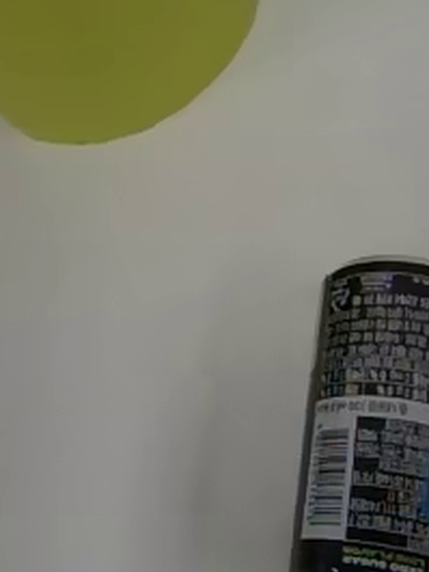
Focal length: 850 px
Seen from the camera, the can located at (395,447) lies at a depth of 0.247 meters.
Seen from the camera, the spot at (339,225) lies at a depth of 0.346 meters.
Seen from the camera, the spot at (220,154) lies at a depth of 0.381 meters.
